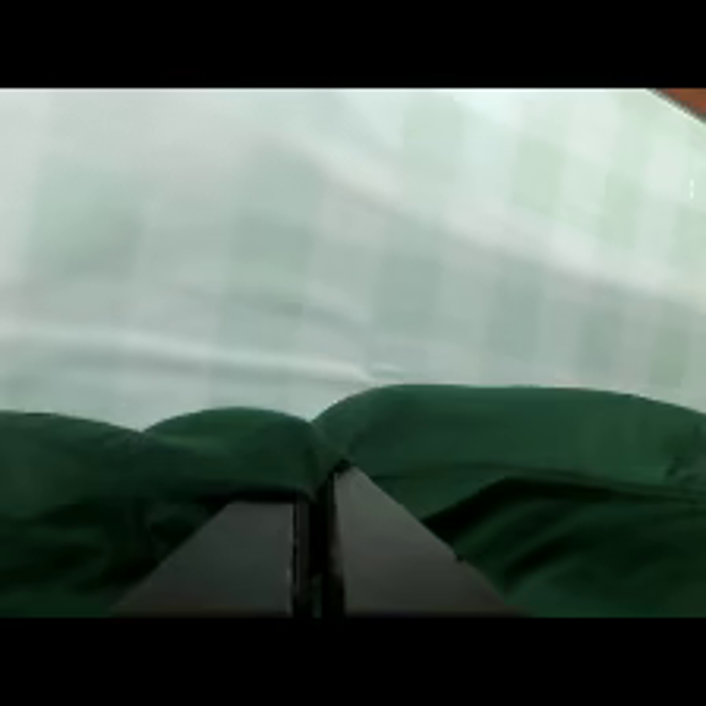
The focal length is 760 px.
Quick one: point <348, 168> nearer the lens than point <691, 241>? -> yep
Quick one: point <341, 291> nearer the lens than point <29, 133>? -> nope
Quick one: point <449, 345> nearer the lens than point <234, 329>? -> nope
